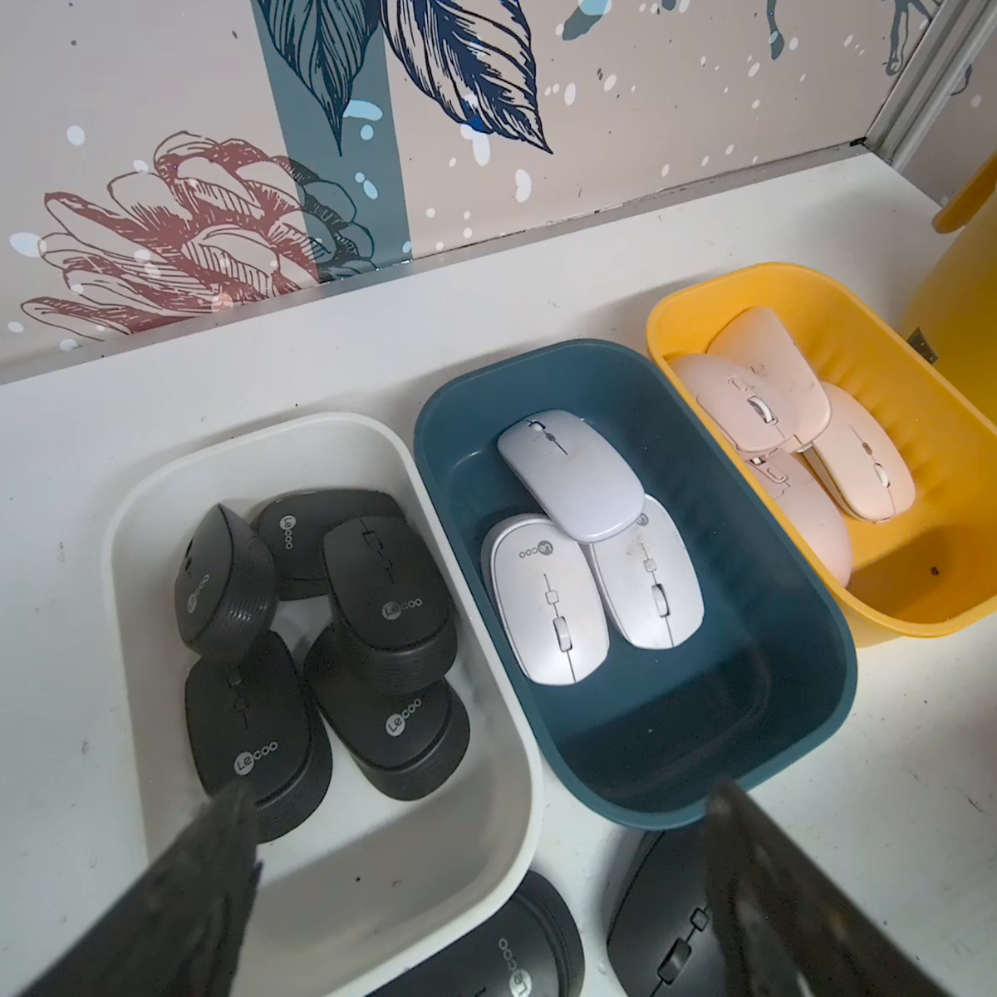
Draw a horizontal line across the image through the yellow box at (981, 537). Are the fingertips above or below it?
Below.

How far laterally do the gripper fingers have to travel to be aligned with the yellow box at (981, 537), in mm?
Right: 319 mm.

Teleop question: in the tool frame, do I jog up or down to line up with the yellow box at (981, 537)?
Down.

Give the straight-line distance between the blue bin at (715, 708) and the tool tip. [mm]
Around 264 mm.

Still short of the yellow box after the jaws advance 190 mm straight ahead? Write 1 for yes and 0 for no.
1

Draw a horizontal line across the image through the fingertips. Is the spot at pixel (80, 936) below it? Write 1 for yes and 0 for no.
1.

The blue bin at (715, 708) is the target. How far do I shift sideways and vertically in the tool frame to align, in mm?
Right: 134 mm and down: 157 mm.

